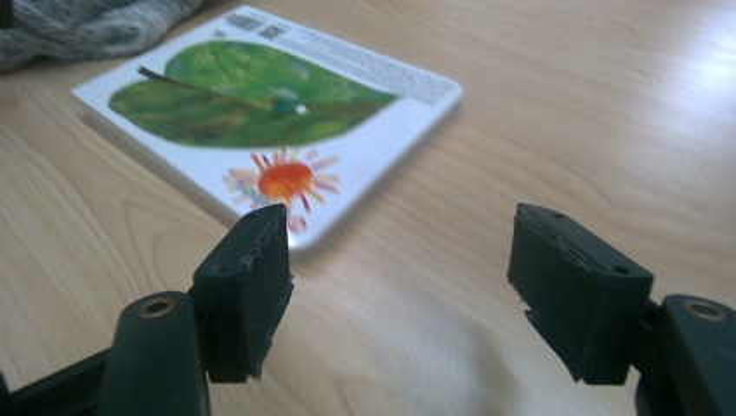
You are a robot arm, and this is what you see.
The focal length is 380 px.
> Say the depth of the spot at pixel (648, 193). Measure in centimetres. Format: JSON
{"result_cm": 15.7}
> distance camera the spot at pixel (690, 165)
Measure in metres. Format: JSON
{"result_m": 0.166}
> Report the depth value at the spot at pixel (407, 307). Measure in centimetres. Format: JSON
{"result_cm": 13.2}
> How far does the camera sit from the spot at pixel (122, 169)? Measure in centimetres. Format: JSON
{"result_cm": 18.9}
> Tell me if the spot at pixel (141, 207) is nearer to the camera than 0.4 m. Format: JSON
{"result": true}
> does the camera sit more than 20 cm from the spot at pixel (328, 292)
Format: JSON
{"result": false}
